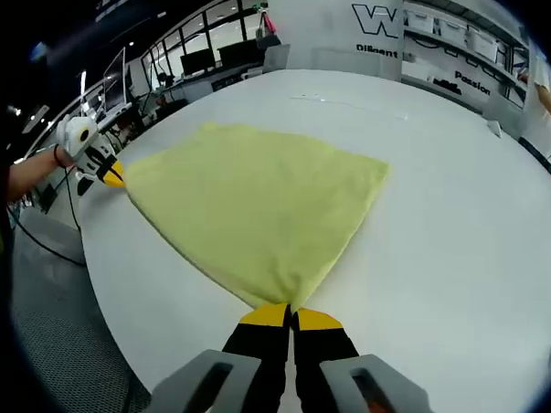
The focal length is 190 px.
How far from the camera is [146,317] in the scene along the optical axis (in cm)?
12.4

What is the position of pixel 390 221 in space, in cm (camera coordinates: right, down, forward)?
(10.8, 1.3, 15.8)

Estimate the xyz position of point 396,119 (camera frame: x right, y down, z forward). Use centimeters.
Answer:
(24.8, -19.0, 31.8)

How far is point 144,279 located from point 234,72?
250.2cm

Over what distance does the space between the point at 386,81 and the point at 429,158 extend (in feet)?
2.273

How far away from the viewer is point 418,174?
196 millimetres

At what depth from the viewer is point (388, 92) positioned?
1.569ft

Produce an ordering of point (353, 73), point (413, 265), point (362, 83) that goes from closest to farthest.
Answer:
point (413, 265) → point (362, 83) → point (353, 73)

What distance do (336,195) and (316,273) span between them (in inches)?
3.29

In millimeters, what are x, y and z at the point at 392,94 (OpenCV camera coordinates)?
(370, -375, 465)

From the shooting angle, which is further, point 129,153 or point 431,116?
point 129,153

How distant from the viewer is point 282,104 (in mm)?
416

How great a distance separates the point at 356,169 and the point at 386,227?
82mm

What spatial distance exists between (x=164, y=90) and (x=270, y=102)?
9.112 feet

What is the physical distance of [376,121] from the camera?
30.7 cm

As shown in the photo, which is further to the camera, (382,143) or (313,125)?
(313,125)

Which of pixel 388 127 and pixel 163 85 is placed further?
pixel 163 85

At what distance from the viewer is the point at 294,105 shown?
40.0 cm

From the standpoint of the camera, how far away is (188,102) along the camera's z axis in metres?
2.092

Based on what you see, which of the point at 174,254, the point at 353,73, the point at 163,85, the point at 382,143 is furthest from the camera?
the point at 163,85

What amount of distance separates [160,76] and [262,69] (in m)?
3.527

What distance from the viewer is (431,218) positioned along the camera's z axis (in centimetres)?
15.0

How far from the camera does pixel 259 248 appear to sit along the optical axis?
0.158 metres
